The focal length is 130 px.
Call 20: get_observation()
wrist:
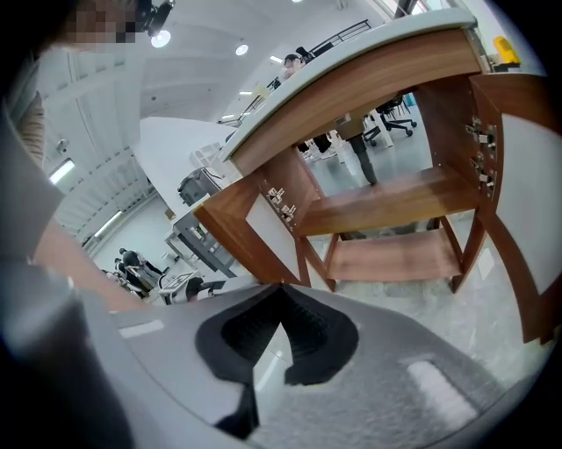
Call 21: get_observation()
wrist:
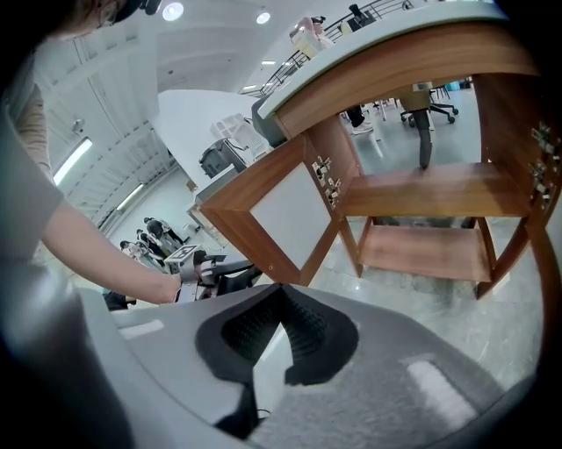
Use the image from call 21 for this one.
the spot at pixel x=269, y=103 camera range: 21.7 centimeters
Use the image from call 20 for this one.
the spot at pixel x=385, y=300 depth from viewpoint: 42.4 centimeters
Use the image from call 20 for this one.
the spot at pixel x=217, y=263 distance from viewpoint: 99.5 centimeters
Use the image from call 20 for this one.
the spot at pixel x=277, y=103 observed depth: 18.2 centimeters
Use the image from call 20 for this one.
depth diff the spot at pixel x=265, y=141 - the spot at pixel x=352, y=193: -18.7 centimeters
